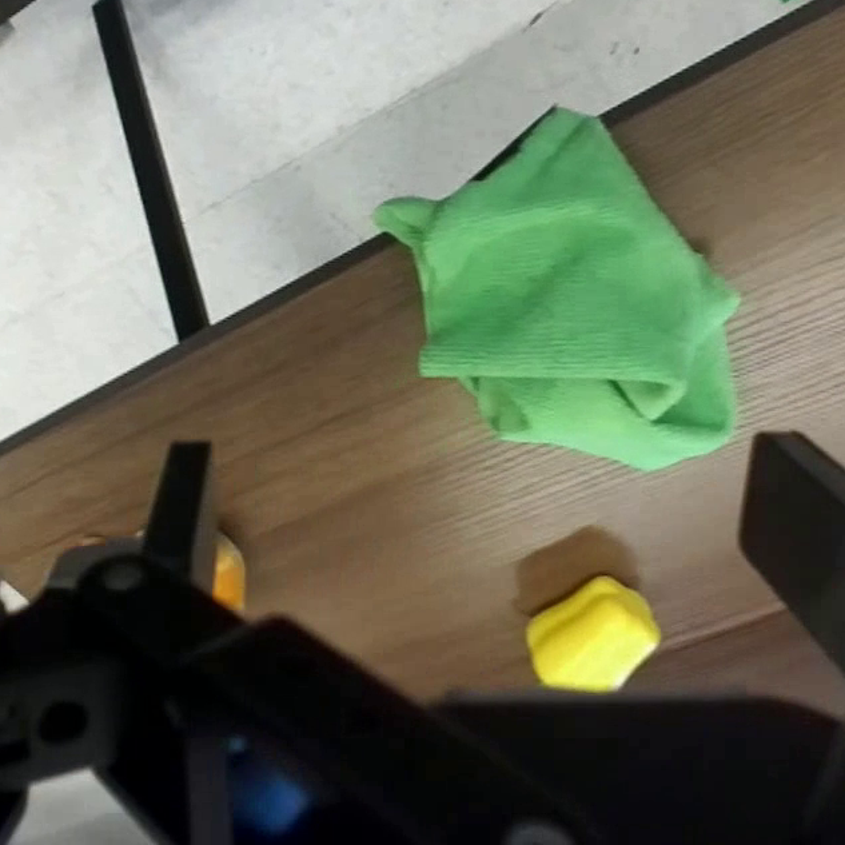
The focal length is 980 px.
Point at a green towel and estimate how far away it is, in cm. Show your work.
Position in the image: (577, 302)
Edge pixels: (457, 377), (690, 248)
Apparent span = √((690 − 457)² + (377 − 248)²) = 266 px
Actual span ≈ 9.2 cm
Depth = focal length × actual span ÷ apparent span = 980 × 9.2 ÷ 266 = 33.9 cm
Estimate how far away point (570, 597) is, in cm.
49.9
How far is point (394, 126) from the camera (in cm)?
110.7
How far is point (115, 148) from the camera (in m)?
1.136
